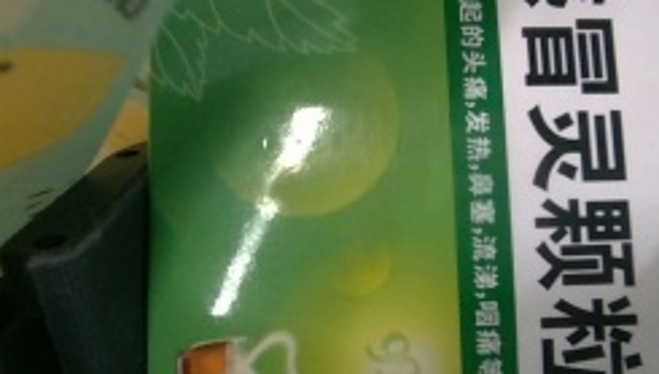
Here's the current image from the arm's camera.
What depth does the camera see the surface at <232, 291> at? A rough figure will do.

around 3 in

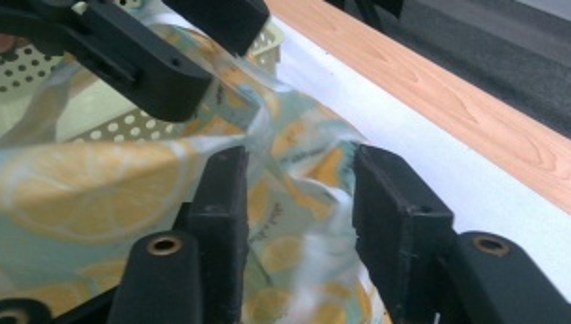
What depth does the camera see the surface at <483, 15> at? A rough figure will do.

around 63 in

